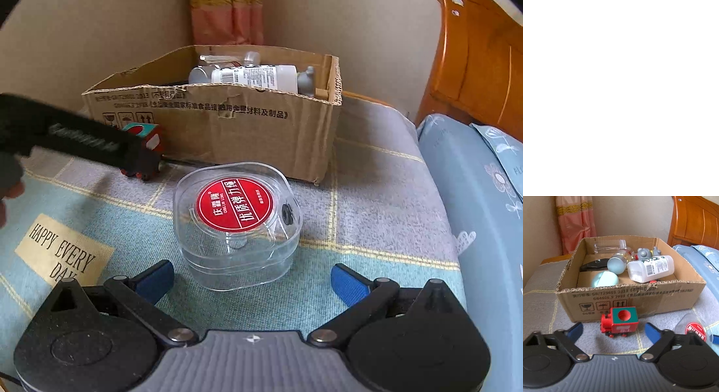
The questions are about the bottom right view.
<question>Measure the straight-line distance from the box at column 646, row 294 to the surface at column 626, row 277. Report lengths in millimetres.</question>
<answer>Roughly 101 millimetres in a straight line.</answer>
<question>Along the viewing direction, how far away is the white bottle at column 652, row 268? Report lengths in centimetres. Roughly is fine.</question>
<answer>I'd estimate 19 centimetres.</answer>
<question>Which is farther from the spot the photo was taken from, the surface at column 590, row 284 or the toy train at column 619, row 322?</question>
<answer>The surface at column 590, row 284 is further away.</answer>
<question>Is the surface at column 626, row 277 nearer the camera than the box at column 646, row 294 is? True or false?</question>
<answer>false</answer>
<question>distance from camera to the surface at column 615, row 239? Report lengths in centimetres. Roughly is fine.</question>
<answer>I'd say 31 centimetres.</answer>
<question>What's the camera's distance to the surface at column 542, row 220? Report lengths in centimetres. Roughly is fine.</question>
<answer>It's 35 centimetres away.</answer>
